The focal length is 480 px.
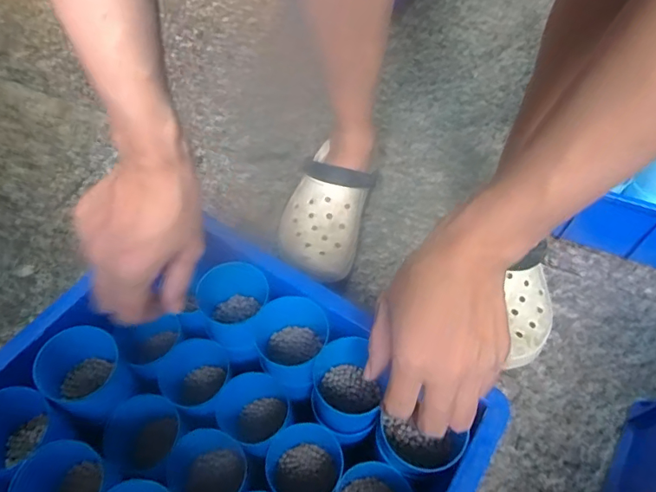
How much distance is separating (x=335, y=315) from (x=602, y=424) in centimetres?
33.4

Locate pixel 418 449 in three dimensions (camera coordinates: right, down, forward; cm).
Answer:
(6.9, 15.8, 37.7)

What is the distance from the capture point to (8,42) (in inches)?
34.07

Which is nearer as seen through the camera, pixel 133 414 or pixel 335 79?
pixel 133 414

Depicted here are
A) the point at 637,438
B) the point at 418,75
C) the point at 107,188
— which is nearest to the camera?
the point at 107,188

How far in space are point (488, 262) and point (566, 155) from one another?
0.07 m

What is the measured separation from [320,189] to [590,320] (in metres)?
0.36

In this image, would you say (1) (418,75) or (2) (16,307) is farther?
(1) (418,75)

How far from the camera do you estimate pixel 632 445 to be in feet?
1.61

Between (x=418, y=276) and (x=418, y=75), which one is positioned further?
(x=418, y=75)

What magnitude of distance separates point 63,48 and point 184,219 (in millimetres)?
743

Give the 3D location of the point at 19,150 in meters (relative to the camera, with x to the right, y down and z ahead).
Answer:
(-0.473, -0.147, 0.725)

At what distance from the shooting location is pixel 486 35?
36.42 inches

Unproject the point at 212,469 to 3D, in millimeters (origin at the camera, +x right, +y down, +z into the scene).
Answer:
(-103, 200, 428)

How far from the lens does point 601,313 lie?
0.60 meters

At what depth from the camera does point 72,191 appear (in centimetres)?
68.0

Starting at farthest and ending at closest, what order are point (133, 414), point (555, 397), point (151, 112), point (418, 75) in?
point (418, 75)
point (555, 397)
point (133, 414)
point (151, 112)

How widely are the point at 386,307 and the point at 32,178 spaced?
2.027 ft

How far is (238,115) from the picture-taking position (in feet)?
2.61

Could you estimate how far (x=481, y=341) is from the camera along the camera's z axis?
0.29 meters

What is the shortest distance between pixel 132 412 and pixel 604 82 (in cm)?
42.6

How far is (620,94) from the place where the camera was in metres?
0.23

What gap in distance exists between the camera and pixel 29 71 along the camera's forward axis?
0.82m
